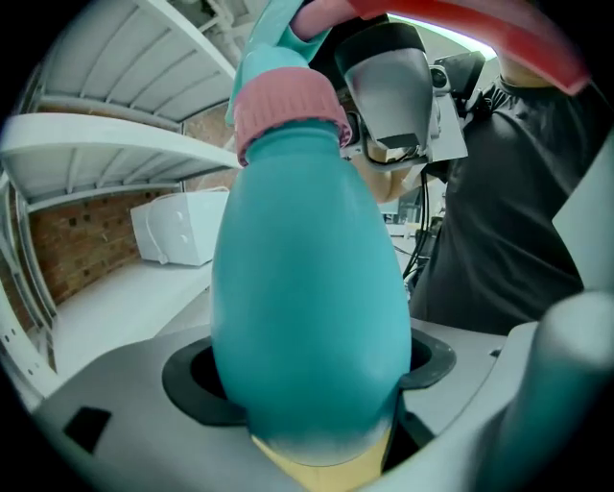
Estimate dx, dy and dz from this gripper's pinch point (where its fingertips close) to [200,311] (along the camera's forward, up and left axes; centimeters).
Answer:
(66.0, -38.0, 73.6)

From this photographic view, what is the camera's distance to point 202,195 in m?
0.428

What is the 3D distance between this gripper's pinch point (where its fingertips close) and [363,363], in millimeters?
65

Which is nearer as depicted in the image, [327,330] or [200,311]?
[327,330]

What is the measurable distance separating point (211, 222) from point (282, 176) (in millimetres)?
558

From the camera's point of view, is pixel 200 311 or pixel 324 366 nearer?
pixel 324 366

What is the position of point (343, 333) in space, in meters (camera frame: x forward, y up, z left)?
(0.049, -0.033, -0.012)

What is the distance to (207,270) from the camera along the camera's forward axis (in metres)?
0.444

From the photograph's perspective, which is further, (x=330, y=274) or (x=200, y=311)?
(x=200, y=311)

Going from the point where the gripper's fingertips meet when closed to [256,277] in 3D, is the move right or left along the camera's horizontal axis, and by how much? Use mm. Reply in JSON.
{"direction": "left", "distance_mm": 30}

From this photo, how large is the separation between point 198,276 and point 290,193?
51.2cm

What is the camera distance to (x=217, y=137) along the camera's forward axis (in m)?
1.130

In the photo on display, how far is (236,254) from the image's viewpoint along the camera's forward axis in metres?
0.061

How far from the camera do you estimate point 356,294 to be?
0.177 ft

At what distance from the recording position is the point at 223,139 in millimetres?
1220

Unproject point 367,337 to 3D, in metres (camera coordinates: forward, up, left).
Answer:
(0.050, -0.037, -0.022)

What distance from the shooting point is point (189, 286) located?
1.166ft

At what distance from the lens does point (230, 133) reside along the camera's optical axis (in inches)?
51.66

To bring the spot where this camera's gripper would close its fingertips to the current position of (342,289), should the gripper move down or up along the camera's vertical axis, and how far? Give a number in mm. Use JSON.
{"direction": "up", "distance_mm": 37}

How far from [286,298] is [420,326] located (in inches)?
3.22

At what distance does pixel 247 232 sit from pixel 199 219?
1.683 feet

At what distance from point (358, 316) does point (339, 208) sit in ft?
0.152

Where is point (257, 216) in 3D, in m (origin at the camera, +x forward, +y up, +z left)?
(0.062, 0.013, 0.024)

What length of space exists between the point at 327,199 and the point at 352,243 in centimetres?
2.3

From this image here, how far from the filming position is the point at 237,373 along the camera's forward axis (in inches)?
1.97
